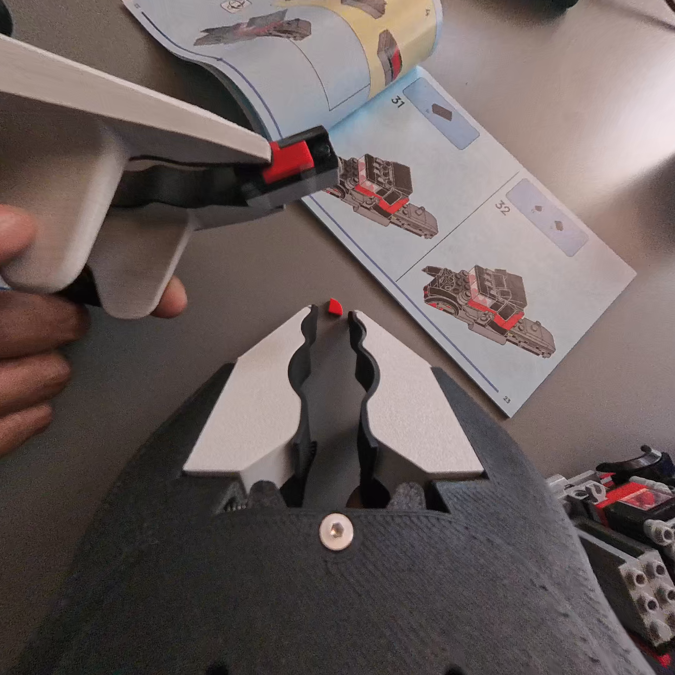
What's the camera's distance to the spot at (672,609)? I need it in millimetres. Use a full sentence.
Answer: The spot at (672,609) has a depth from the camera of 95 mm.
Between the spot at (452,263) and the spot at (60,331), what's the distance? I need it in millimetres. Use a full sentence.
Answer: The vector from the spot at (452,263) to the spot at (60,331) has a length of 186 mm.
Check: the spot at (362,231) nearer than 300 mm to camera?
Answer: Yep
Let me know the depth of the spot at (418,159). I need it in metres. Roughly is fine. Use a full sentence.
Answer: Relative to the camera, the spot at (418,159) sits at a depth of 0.18 m.
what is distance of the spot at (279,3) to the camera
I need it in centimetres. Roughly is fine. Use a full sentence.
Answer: In this image, the depth of the spot at (279,3) is roughly 18 cm.
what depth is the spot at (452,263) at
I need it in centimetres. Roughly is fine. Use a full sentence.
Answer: The range from the camera to the spot at (452,263) is 17 cm.
